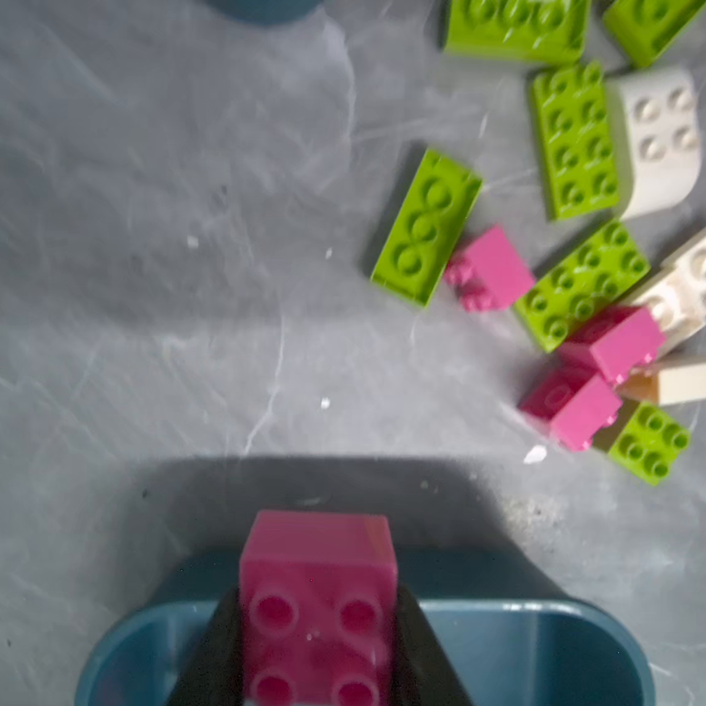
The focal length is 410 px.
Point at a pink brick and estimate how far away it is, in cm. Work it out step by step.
Position in the image: (317, 577)
Edges: (242, 612), (392, 619)
Span in the image = √((392 − 242)² + (619 − 612)²) = 150 px
Physical span ≈ 3.0 cm
Depth = focal length × physical span / span in the image = 410 × 3.0 / 150 = 8.2 cm
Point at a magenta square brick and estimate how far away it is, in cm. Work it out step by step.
Position in the image: (490, 276)
Edges: (468, 246), (508, 307)
Span in the image = √((508 − 468)² + (307 − 246)²) = 73 px
Physical span ≈ 3.2 cm
Depth = focal length × physical span / span in the image = 410 × 3.2 / 73 = 18.0 cm
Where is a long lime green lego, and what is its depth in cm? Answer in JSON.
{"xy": [445, 189], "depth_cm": 20.0}
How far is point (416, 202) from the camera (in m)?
0.20
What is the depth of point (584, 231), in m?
0.21
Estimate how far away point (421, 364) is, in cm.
22.2
